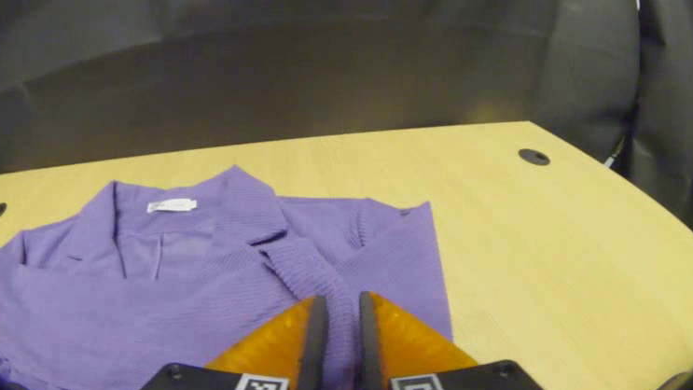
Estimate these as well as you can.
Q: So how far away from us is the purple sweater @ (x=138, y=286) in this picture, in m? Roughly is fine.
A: 0.20
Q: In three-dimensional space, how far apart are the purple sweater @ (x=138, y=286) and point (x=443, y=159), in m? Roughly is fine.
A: 0.40
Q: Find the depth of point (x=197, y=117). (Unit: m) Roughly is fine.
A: 0.39
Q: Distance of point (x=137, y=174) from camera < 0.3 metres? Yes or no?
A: no
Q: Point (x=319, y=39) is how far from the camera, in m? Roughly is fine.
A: 0.35
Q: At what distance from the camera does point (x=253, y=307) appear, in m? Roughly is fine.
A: 0.18
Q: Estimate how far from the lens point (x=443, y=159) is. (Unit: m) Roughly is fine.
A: 0.40
